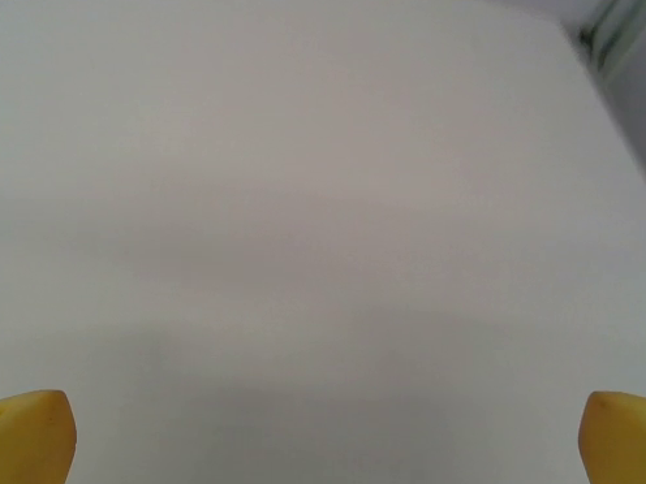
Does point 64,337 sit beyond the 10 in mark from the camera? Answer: no
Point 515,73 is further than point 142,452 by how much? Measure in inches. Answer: 8.5
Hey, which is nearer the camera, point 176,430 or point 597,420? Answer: point 597,420
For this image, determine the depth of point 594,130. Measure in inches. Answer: 14.0
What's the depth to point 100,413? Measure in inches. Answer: 6.6
